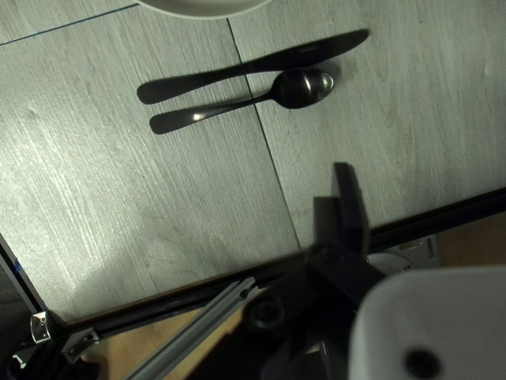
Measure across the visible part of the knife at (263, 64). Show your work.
True span ≈ 23.6 cm
Edges: (138, 96), (363, 40)
Span in pixels = √((363 - 138)² + (96 - 40)²) = 232 px
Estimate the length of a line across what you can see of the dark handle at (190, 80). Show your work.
True span ≈ 11.0 cm
Edges: (138, 96), (242, 66)
Span in pixels = √((242 - 138)² + (96 - 66)²) = 108 px
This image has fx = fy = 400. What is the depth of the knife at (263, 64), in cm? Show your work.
Depth = focal length × true span / span in pixels = 400 × 23.6 / 232 = 40.7 cm
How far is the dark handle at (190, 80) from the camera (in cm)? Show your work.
Depth = focal length × true span / span in pixels = 400 × 11.0 / 108 = 40.7 cm
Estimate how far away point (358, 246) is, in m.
0.11
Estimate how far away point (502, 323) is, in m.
0.07
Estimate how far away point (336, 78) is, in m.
0.42
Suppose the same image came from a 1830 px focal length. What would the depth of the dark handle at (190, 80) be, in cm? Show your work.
Depth = focal length × true span / span in pixels = 1830 × 11.0 / 108 = 186.4 cm
